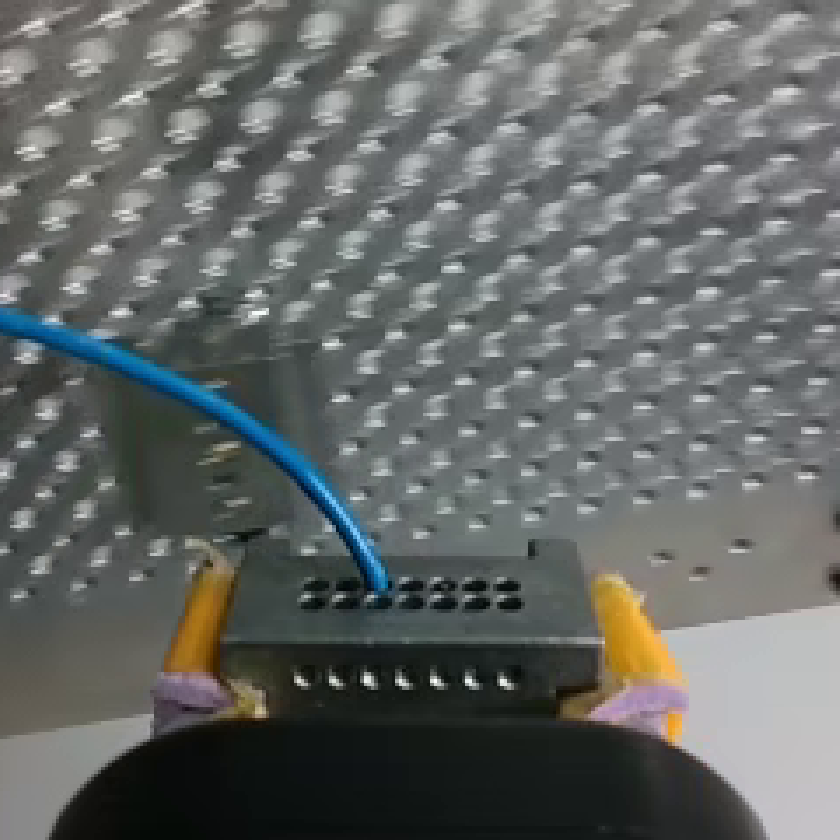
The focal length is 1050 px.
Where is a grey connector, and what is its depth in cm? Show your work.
Location: (407, 617)
Edge pixels: (222, 628), (600, 628)
Size in pixels = 600 - 222 = 378 px
True size: about 4.0 cm
Depth = focal length * true size / size in pixels = 1050 * 4.0 / 378 = 11.1 cm
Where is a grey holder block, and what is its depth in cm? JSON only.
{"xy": [197, 449], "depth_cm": 20.4}
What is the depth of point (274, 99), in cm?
28.3
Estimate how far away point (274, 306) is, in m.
0.315
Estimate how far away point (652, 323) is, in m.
0.335
